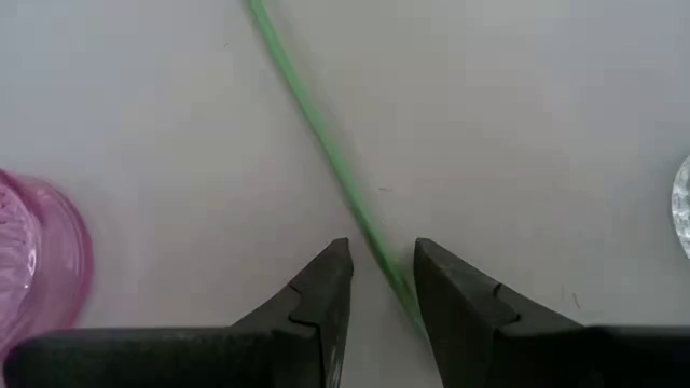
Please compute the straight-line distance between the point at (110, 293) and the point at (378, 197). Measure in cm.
approx. 8.1 centimetres
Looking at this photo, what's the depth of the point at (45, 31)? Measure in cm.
approx. 10.9 centimetres
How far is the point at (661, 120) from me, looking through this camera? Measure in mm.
approx. 119 millimetres
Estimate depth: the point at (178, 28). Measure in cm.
approx. 11.3 centimetres
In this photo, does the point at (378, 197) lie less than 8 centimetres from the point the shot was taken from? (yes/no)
no
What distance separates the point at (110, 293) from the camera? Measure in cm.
approx. 9.5 centimetres
